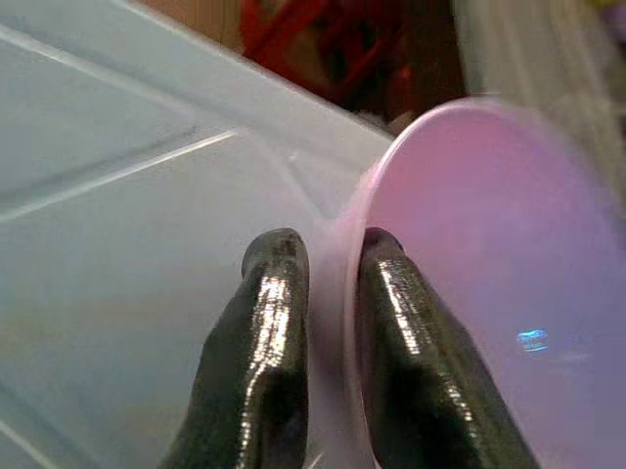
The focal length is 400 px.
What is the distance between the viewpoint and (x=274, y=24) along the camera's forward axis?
2.863 feet

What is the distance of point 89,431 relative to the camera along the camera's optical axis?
0.303 feet

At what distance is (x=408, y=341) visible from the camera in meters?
0.06

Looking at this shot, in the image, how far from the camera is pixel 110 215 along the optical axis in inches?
4.23

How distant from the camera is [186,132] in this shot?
5.03 inches

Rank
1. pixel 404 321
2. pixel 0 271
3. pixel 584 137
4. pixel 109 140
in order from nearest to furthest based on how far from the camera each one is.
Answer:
1. pixel 404 321
2. pixel 0 271
3. pixel 109 140
4. pixel 584 137

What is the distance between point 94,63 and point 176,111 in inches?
1.01

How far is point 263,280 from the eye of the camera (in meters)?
0.07

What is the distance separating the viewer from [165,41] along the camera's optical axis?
0.13m

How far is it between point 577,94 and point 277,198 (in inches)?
14.59

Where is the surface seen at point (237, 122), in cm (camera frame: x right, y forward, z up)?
(-2.7, 14.1, 3.8)

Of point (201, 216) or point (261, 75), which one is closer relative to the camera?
point (201, 216)

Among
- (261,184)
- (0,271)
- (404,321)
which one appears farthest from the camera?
(261,184)

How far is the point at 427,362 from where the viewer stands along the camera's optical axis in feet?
0.19

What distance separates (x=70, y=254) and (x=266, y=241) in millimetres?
53

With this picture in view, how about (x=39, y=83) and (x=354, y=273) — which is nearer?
(x=354, y=273)

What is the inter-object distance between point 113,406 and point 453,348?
0.08 meters

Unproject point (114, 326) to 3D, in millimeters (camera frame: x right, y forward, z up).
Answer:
(-51, 101, -25)

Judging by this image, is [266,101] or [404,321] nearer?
[404,321]

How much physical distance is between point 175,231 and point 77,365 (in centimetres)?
4.2

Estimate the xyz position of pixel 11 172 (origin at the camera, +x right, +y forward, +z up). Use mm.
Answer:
(-74, 97, 14)

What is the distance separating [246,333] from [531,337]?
146mm

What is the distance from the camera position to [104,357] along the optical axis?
0.10 metres
